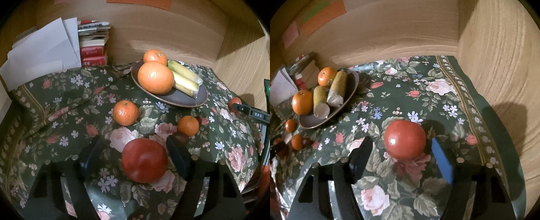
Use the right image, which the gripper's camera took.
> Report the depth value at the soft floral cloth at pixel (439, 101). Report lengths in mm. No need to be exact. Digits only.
173
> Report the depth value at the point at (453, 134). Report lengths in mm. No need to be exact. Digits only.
134
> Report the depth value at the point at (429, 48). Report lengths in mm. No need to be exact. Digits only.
276
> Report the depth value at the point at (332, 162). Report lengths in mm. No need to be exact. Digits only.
118
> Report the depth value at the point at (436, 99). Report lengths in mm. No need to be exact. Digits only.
177
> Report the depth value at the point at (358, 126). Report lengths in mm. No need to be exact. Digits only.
160
